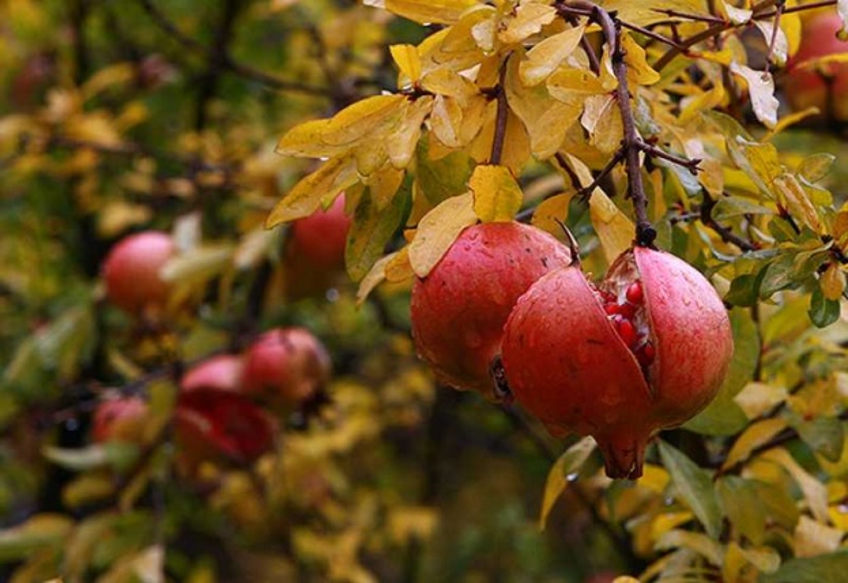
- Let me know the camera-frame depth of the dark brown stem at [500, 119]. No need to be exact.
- 757 mm
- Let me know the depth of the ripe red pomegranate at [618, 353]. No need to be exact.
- 669 mm
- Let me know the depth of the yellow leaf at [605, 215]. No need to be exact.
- 746 mm
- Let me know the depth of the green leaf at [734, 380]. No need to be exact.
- 877 mm
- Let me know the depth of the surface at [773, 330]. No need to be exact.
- 988 mm
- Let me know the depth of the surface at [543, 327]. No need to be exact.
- 675 mm
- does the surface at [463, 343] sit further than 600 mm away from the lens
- yep
